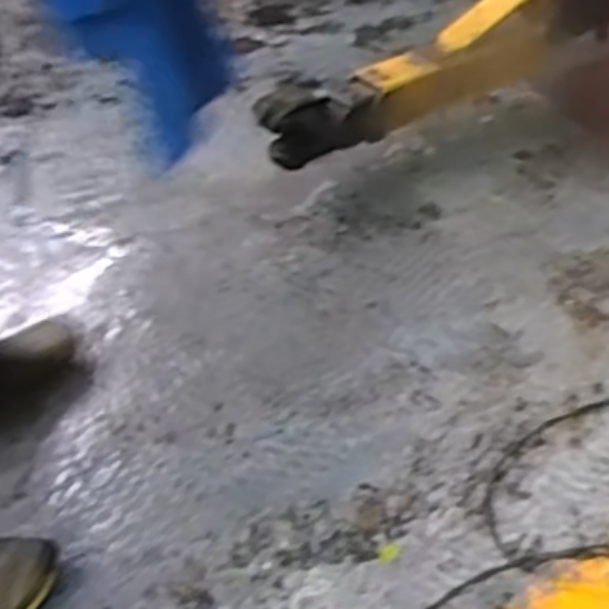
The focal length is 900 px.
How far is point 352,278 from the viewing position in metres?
1.538

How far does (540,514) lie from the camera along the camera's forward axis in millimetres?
1112

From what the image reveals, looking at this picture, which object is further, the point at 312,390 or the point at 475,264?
the point at 475,264

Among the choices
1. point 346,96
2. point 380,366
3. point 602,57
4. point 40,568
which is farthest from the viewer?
point 602,57

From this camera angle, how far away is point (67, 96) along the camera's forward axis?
217.5cm

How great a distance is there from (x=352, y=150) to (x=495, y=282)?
50.8 centimetres

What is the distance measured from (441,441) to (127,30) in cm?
71.2

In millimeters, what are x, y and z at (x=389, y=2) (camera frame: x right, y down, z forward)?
(246, -886, 2585)

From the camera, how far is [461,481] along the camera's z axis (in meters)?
1.168

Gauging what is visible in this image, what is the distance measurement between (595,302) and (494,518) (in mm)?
454

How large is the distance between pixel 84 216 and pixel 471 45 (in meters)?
0.836

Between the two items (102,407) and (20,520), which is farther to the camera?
(102,407)

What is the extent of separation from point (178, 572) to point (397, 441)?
317 millimetres

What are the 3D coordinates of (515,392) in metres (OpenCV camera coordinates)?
(0.301, 0.126, 1.275)

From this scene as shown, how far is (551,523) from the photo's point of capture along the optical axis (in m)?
1.098

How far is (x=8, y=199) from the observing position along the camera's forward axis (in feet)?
6.076

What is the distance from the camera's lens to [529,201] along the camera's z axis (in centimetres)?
168.0

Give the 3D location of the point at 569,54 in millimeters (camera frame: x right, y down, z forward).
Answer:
(624, -590, 2037)

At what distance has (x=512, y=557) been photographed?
1.073 meters

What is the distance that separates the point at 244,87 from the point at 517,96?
0.675 m

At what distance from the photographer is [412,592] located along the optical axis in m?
1.055

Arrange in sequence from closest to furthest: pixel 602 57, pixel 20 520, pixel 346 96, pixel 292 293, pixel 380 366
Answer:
pixel 20 520 → pixel 380 366 → pixel 292 293 → pixel 346 96 → pixel 602 57
